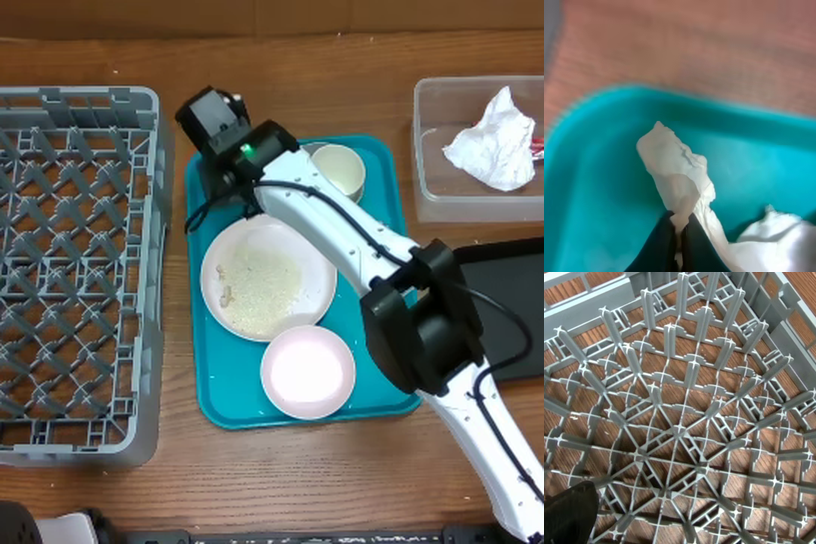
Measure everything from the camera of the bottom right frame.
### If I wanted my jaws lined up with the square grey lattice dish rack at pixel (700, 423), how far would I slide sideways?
The sideways correction needed to align the end effector with the square grey lattice dish rack at pixel (700, 423) is 23 mm left.

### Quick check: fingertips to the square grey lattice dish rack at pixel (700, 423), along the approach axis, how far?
In the gripper's forward direction, the gap from the tips to the square grey lattice dish rack at pixel (700, 423) measures 234 mm.

